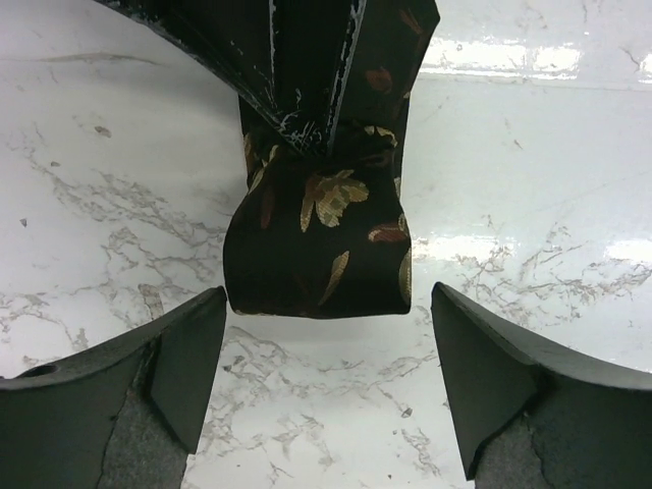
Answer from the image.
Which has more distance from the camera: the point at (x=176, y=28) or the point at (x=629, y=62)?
The point at (x=629, y=62), it's more distant.

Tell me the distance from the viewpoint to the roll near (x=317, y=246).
The depth is 13 centimetres.

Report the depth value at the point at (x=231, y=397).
Close to 22 centimetres.

